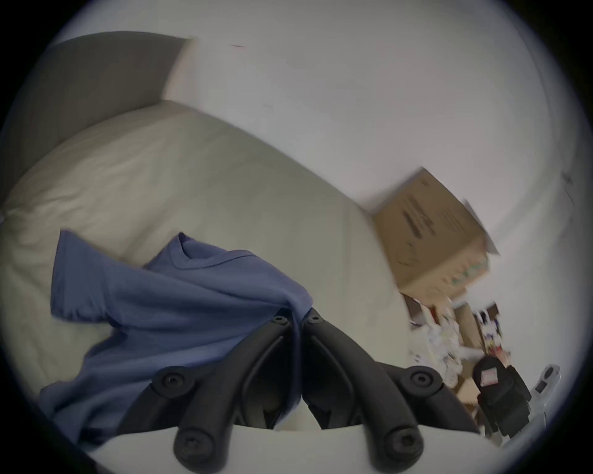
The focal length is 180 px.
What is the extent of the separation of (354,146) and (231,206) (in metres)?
0.749

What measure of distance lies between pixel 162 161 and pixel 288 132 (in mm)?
639

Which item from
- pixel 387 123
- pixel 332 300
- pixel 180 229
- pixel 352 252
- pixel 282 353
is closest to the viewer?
pixel 282 353

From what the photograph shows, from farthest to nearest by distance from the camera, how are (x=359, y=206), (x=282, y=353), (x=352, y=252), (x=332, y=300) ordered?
1. (x=359, y=206)
2. (x=352, y=252)
3. (x=332, y=300)
4. (x=282, y=353)

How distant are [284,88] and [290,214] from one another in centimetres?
64.2

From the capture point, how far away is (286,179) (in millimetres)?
682

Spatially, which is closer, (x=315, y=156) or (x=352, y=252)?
(x=352, y=252)

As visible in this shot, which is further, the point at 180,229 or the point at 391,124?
the point at 391,124

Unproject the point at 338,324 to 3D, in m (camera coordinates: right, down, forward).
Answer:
(0.103, 0.215, 0.392)

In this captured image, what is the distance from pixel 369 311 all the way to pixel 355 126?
849 millimetres

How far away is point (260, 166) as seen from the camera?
63.1 cm

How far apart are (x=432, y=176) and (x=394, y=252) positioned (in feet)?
1.700

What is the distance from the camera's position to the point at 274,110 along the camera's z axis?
2.337ft

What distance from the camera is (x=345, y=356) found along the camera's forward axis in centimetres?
6.0

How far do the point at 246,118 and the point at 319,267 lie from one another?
0.800m

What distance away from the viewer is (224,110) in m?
0.694

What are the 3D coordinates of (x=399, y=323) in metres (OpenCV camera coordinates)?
(0.407, 0.338, 0.566)

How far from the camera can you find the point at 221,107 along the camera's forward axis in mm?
680

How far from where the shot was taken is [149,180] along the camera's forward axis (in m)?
0.303

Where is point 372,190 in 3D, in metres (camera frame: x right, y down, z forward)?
(0.474, -0.300, 1.016)

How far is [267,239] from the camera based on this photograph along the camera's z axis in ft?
1.400

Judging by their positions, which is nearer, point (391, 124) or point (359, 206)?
point (391, 124)

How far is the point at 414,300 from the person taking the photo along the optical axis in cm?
79.3
